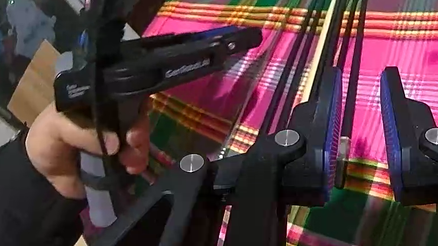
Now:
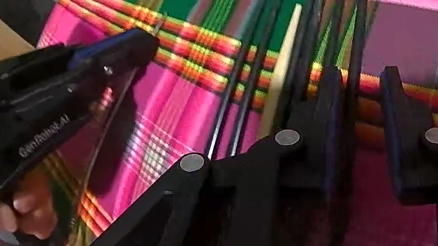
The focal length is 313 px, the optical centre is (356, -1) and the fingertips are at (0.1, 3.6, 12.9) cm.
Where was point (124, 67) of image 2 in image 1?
[243, 43]
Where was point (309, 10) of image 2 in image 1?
out of view
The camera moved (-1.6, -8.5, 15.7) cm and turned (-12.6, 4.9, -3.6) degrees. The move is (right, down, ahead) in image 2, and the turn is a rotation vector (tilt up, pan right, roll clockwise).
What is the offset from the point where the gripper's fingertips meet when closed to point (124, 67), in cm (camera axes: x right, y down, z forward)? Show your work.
Same point in image 1: (243, 43)
Lens distortion: too large to triangulate
Depth ~ 13.3 cm
Right of the camera ~ -12.7 cm
Down from the camera ~ 3.7 cm
From the fingertips = (right, down, depth) - fingertips = (-12.7, 3.7, 13.3) - (0.1, 3.6, 12.9) = (-12.8, 0.1, 0.4) cm
Is that point where the fingertips would close? no
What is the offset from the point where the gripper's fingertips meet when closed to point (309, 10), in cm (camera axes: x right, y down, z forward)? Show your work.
Same point in image 1: out of view, so can't triangulate
Depth ~ 15.2 cm
Right of the camera = (x - centre x) * depth / focal length = (309 - 356) * 15.2 / 313 = -2.3 cm
Down from the camera = (y - centre y) * depth / focal length = (10 - (-1)) * 15.2 / 313 = 0.5 cm
From the fingertips = (right, down, depth) - fingertips = (-2.3, 0.5, 15.2) - (0.1, 3.6, 12.9) = (-2.4, -3.1, 2.3) cm
Is that point where the fingertips would close? no
